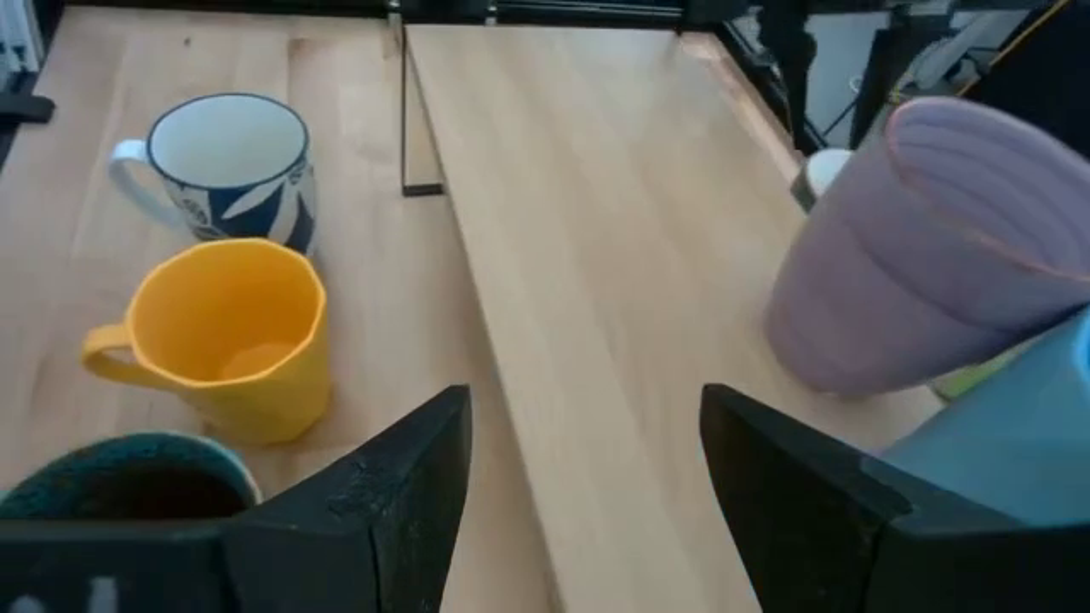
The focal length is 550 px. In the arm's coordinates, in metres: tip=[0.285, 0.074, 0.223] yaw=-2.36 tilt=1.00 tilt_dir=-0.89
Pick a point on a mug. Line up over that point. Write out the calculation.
Mug: at (225, 145)
Going straight down, the gripper lands at: (526, 535)
Error right in the picture ≈ -0.190 m
Error up in the picture ≈ 0.236 m
Picture right, in the arm's axes = (cos(yaw), sin(yaw)) = (cos(-2.36), sin(-2.36)) = (-0.710, -0.704)
Picture up, in the arm's axes = (-sin(yaw), cos(yaw)) = (0.704, -0.710)
Move = error right × picture right + error up × picture up = -0.190 × (-0.710, -0.704) + 0.236 × (0.704, -0.710) = (0.301, -0.034) m
New position = tip + move = (0.285, 0.074) + (0.301, -0.034) = (0.586, 0.040) m
Length of the move = √(0.301² + (-0.034)²) = 0.303 m
Lined up to begin with (within 0.02 m)? 0.303 ≥ 0.02, so no
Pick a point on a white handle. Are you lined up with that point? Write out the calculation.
White handle: at (130, 152)
Going straight down, the gripper lands at: (526, 535)
Error right in the picture ≈ -0.233 m
Error up in the picture ≈ 0.211 m
Picture right, in the arm's axes = (cos(yaw), sin(yaw)) = (cos(-2.36), sin(-2.36)) = (-0.710, -0.704)
Picture up, in the arm's axes = (-sin(yaw), cos(yaw)) = (0.704, -0.710)
Move = error right × picture right + error up × picture up = -0.233 × (-0.710, -0.704) + 0.211 × (0.704, -0.710) = (0.314, 0.014) m
New position = tip + move = (0.285, 0.074) + (0.314, 0.014) = (0.599, 0.088) m
Length of the move = √(0.314² + 0.014²) = 0.314 m
Lined up (within 0.02 m)? 0.314 ≥ 0.02, so no
